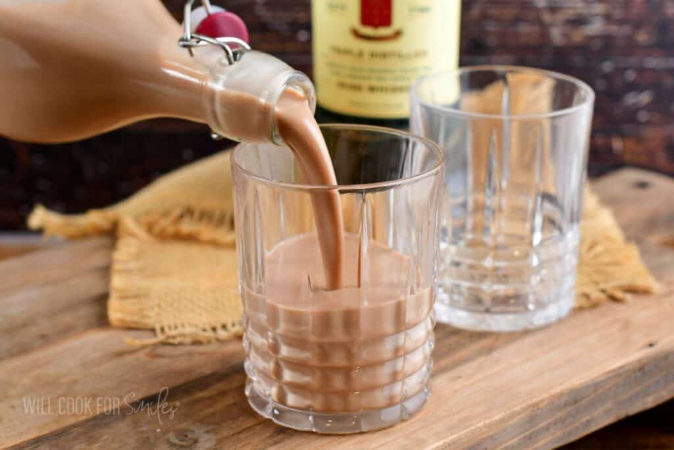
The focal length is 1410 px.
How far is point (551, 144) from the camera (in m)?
0.660
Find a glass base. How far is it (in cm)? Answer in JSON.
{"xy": [334, 418], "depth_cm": 57.9}
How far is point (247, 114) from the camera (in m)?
0.544
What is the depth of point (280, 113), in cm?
54.4
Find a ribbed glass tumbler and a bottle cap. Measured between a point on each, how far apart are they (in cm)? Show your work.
Ribbed glass tumbler: pixel (374, 298), depth ≈ 56.4 cm
Bottle cap: pixel (218, 24), depth ≈ 59.2 cm
Offset across the image ≈ 13.0 cm
Depth offset = 59.2 - 56.4 = 2.8 cm
Straight-line distance = √(offset across the image² + depth offset²) = √(13.0² + 2.8²) = 13.3 cm
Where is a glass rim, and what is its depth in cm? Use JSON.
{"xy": [347, 186], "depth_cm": 54.0}
